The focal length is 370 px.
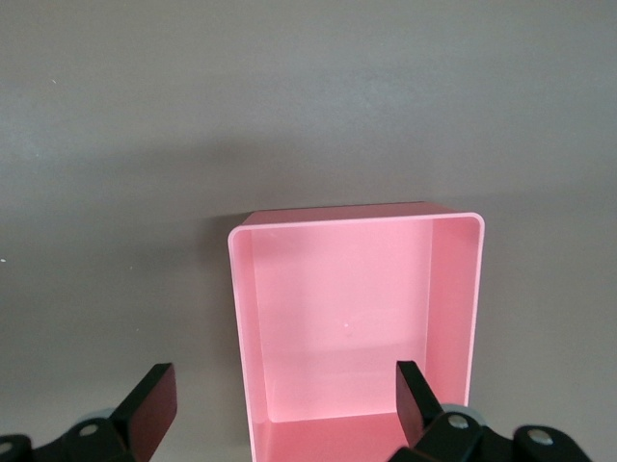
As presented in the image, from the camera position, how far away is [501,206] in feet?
1.483

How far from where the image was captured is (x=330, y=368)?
0.497 metres

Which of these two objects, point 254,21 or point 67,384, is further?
point 67,384

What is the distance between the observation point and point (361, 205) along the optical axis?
0.442m

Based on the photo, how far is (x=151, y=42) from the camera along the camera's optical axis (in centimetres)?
37.9

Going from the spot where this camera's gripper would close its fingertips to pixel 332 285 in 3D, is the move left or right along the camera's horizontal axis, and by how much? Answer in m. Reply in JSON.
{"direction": "right", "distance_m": 0.037}

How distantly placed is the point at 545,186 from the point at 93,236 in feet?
1.773

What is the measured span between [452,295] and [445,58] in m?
0.262

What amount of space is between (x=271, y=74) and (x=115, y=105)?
6.65 inches

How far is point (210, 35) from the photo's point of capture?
14.99 inches

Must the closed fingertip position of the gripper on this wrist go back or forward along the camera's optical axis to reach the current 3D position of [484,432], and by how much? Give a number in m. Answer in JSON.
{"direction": "back", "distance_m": 0.061}

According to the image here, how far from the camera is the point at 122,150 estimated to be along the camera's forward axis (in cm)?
40.6

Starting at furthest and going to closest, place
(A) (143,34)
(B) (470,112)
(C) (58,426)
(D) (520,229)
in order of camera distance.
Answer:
(C) (58,426) > (D) (520,229) > (B) (470,112) > (A) (143,34)

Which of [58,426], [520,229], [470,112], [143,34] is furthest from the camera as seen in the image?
[58,426]

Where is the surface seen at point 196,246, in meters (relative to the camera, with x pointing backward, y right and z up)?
(-0.441, -0.135, -0.017)

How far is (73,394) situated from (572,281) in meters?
0.671

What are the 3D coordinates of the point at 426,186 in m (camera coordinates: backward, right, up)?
(-0.439, 0.136, 0.055)

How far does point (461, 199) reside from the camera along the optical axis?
1.465 feet

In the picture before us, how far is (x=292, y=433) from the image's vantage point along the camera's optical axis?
19.62 inches

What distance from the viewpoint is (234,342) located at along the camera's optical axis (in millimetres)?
478

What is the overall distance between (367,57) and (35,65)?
0.343 metres

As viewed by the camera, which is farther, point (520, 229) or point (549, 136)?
point (520, 229)

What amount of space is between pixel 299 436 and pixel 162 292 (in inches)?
10.35

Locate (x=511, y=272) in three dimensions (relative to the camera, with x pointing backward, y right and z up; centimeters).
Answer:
(-47.8, 25.9, -5.2)

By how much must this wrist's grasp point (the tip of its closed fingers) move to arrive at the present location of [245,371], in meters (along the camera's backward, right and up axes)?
(-0.216, -0.056, -0.082)

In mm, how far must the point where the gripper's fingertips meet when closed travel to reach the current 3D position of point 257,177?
291

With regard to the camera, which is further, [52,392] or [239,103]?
[52,392]
